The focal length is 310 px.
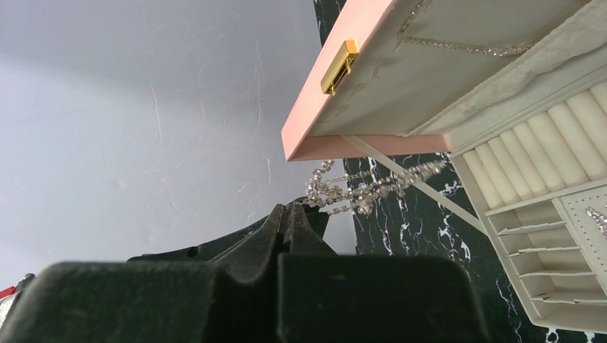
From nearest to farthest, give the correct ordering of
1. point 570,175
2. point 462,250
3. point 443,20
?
1. point 443,20
2. point 570,175
3. point 462,250

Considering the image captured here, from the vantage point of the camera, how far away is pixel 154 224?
0.564 metres

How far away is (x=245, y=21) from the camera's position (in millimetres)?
601

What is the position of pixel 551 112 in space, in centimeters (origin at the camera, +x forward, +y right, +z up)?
(23.0, 18.6, 4.7)

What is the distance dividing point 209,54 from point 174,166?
0.716ft

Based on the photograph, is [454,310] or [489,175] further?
[489,175]

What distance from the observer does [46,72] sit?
48.0cm

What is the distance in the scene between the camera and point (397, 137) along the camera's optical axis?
0.955 ft

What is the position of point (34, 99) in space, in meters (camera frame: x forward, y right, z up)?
(0.477, -0.419, 0.117)

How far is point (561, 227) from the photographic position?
236 mm

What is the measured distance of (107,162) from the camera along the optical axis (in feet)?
1.721

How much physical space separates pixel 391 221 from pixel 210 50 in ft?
1.503

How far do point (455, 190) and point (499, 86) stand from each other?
0.742 ft

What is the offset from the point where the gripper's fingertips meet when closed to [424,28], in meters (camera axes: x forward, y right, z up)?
(0.007, 0.069, 0.092)

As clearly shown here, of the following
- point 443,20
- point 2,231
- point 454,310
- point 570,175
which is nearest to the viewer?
point 454,310

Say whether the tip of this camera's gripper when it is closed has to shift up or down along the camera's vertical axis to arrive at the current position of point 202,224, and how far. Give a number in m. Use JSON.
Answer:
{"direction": "down", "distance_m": 0.079}

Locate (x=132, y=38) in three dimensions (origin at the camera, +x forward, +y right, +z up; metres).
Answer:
(0.524, -0.293, 0.232)

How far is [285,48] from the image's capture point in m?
0.639

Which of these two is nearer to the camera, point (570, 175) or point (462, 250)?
point (570, 175)

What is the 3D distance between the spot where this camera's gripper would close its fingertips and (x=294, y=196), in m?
0.529

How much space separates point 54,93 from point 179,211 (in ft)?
0.893

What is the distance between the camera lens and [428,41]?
0.167 m

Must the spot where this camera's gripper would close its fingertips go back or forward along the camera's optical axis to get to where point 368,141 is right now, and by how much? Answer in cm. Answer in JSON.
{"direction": "forward", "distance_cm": 13.0}

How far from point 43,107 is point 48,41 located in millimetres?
103

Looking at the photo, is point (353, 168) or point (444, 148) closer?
point (444, 148)

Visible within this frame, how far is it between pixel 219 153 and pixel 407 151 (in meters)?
0.406

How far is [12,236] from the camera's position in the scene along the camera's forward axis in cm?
48.0
